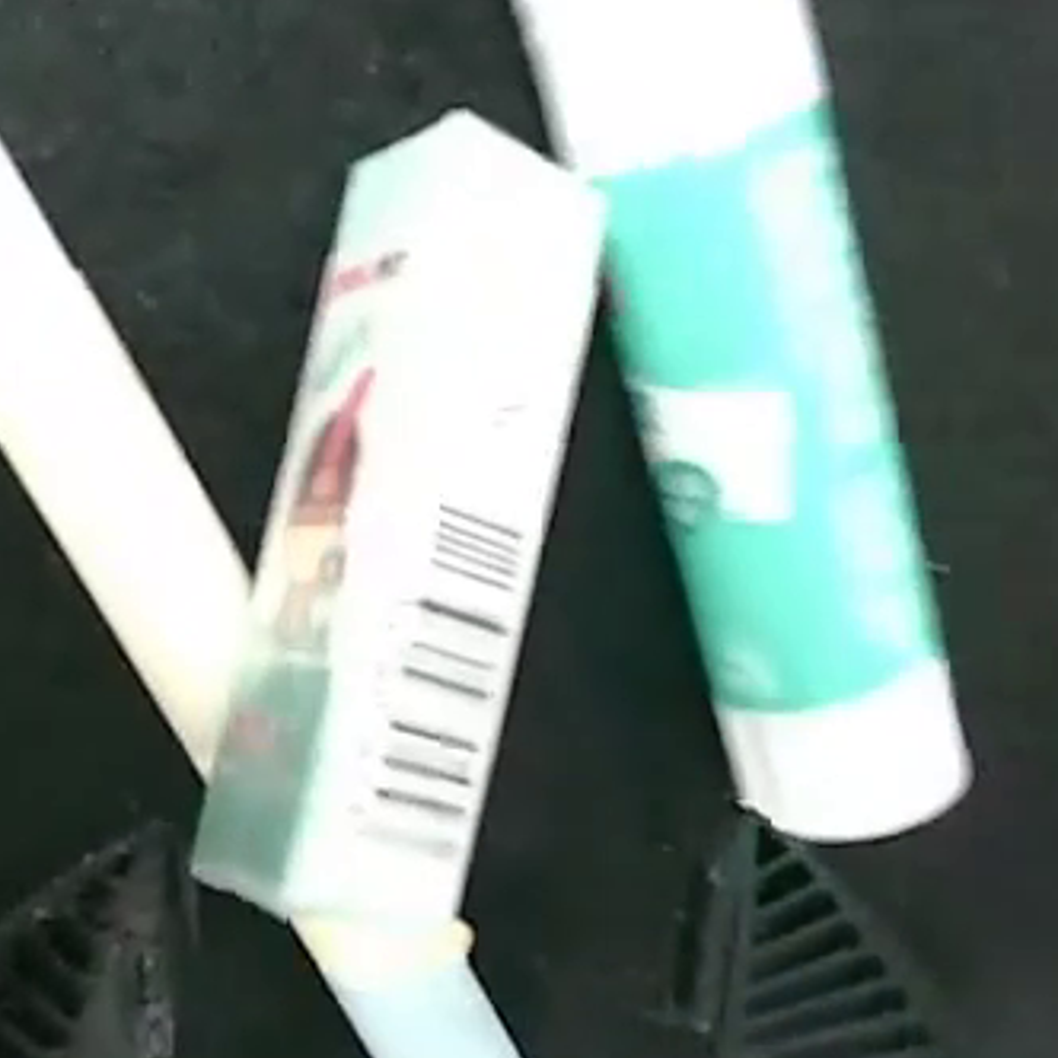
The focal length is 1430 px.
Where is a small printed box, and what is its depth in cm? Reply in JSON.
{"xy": [403, 543], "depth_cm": 10.4}
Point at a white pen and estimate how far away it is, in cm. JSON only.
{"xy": [68, 412], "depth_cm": 11.4}
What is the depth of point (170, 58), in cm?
11.1
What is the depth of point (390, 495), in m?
0.105
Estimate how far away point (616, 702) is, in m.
0.132
